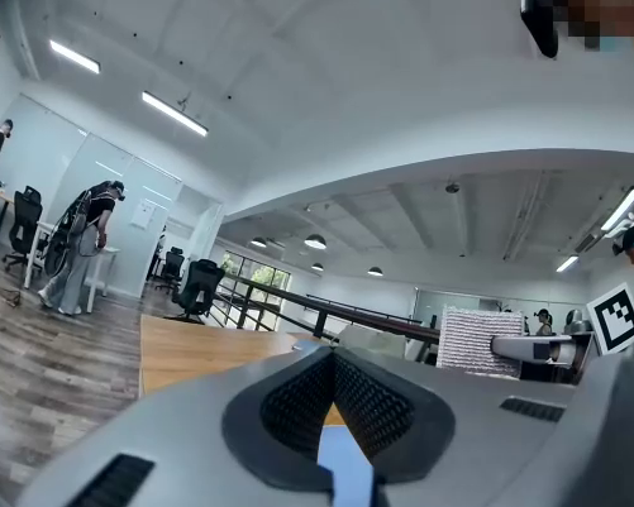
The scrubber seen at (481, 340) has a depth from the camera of 18 centimeters.
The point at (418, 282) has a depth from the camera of 526 centimeters.
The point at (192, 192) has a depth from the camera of 353 centimeters.
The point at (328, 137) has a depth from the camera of 219 centimeters.
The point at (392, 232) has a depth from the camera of 500 centimeters.
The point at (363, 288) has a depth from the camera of 579 centimeters.
